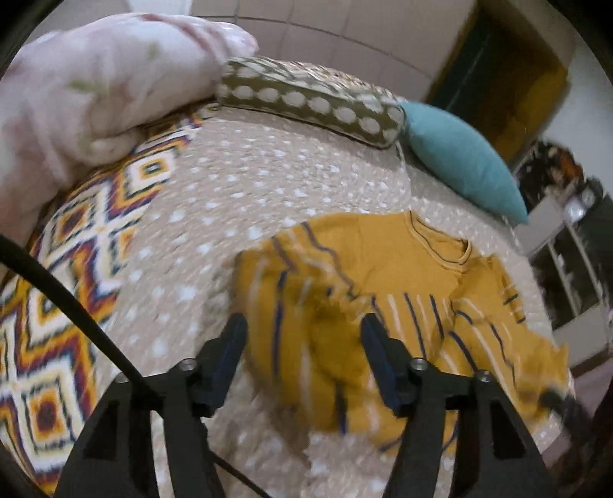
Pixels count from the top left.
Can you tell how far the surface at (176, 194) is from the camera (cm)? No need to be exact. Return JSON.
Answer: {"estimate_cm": 25}
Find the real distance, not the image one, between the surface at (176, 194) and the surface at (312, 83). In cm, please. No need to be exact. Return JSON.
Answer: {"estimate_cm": 35}
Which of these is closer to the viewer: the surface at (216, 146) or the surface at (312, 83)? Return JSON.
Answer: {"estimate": "surface at (216, 146)"}
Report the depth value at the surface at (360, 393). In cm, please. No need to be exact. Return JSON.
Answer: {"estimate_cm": 16}
